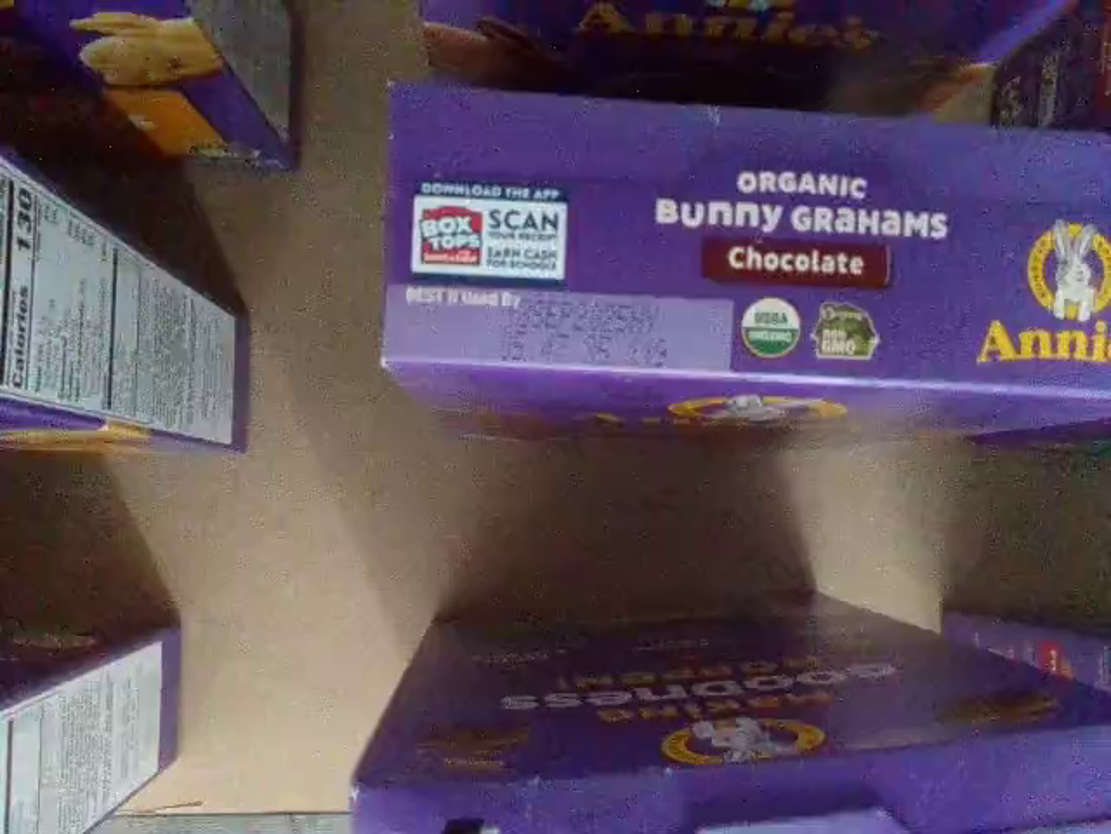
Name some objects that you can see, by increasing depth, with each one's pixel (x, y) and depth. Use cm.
purple snack box: [556, 263], 16.7 cm
purple snack box: [821, 713], 19.8 cm
purple snack box: [103, 348], 23.0 cm
purple snack box: [87, 721], 27.5 cm
purple snack box: [118, 77], 27.7 cm
purple snack box: [1085, 657], 29.7 cm
purple snack box: [1033, 63], 35.5 cm

